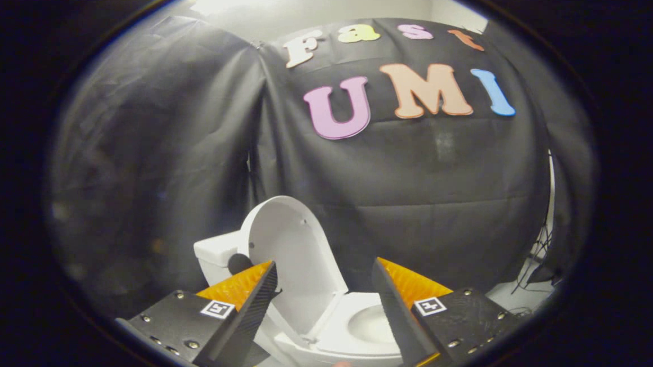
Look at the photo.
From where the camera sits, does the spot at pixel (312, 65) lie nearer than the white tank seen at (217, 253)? No
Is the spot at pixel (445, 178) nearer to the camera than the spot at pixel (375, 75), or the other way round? spot at pixel (445, 178)
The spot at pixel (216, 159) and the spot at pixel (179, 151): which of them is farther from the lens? spot at pixel (216, 159)
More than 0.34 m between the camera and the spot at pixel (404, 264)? Yes
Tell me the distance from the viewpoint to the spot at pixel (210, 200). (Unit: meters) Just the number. 0.55
